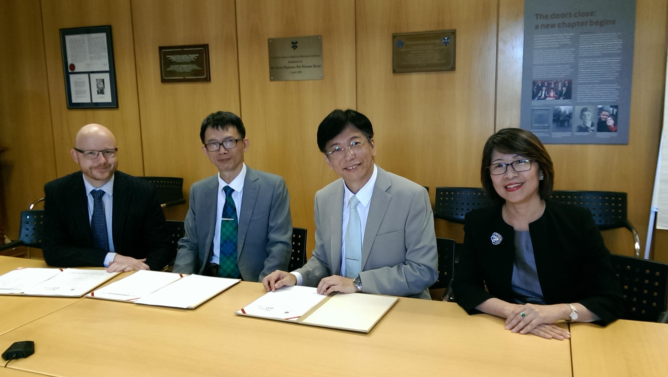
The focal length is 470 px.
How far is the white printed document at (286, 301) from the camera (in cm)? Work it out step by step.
Edges: (236, 313), (325, 296)
Actual size ≈ 34.1 cm
Size in pixels = √((325 − 236)² + (313 − 296)²) = 91 px
Distance from the camera = focal length × actual size ÷ size in pixels = 470 × 34.1 ÷ 91 = 176.1 cm
